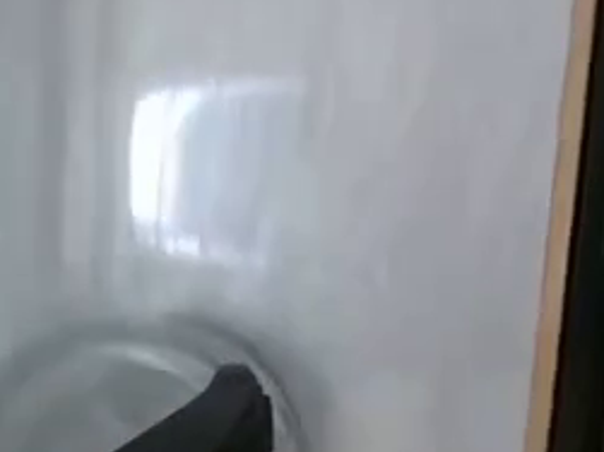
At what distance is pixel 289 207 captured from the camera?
221 mm

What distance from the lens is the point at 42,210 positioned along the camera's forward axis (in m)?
0.233

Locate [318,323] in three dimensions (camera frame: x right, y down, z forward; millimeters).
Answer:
(5, 28, 221)

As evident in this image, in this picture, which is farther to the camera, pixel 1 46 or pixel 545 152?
pixel 1 46

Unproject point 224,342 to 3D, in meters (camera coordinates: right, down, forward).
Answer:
(-0.022, 0.034, 0.225)

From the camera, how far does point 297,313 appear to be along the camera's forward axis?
0.222 meters

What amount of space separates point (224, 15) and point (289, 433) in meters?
0.120

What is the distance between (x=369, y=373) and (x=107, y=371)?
0.253 ft

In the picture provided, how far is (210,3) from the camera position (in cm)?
22.2

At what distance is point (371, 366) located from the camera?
219 millimetres

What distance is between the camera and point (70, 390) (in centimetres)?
23.4

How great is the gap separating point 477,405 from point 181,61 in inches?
5.02

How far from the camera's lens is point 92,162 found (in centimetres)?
23.0

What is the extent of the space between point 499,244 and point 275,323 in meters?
0.067

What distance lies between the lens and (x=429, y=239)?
0.706ft

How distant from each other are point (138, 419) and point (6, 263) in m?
0.060

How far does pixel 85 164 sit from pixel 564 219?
0.445 feet

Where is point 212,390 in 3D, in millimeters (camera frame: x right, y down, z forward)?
(-11, 20, 96)

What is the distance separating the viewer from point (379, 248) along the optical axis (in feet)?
0.713
